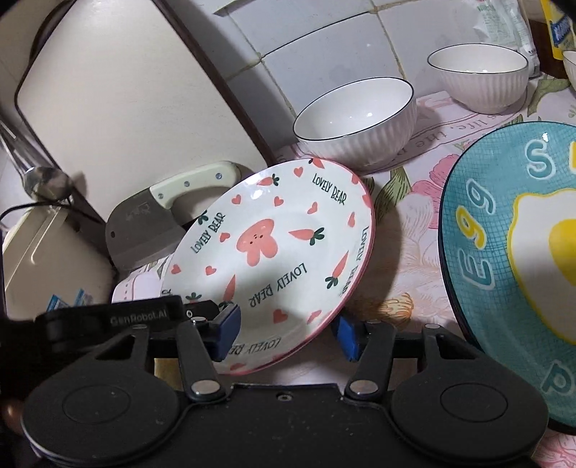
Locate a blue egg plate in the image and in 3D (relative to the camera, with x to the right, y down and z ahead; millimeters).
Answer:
(511, 260), at (123, 6, 106)

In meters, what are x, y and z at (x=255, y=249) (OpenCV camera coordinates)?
(-0.025, 0.000, 0.237)

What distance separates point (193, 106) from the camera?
24.2cm

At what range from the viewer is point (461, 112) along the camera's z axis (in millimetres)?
215

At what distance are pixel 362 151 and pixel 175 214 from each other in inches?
9.30

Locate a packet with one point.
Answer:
(503, 22)

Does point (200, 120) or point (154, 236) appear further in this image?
point (154, 236)

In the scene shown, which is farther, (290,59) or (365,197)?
(290,59)

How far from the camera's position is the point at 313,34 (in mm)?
226

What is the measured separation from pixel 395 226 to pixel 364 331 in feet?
0.354

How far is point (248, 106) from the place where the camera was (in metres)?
0.292

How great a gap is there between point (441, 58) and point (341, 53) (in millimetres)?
119

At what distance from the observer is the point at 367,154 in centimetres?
19.3

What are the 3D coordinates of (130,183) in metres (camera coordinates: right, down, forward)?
(-0.198, -0.086, 0.299)

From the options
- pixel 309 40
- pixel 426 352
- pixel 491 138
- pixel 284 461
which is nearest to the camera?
pixel 284 461

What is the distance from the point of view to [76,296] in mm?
291

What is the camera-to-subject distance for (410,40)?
0.724 ft

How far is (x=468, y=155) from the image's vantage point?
0.132m

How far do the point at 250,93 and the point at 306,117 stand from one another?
89 millimetres
